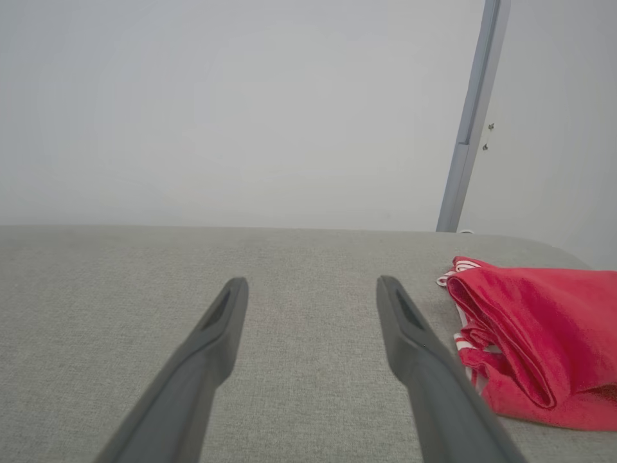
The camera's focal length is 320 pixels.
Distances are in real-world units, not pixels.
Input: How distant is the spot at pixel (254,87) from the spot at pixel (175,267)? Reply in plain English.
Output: They're about 349 mm apart.
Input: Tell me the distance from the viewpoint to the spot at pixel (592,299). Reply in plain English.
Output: 223 mm.
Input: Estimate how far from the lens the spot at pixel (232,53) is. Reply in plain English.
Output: I'd say 514 mm.
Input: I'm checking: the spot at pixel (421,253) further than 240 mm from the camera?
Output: Yes
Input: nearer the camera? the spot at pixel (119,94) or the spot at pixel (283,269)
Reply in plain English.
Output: It looks like the spot at pixel (283,269) is nearer.
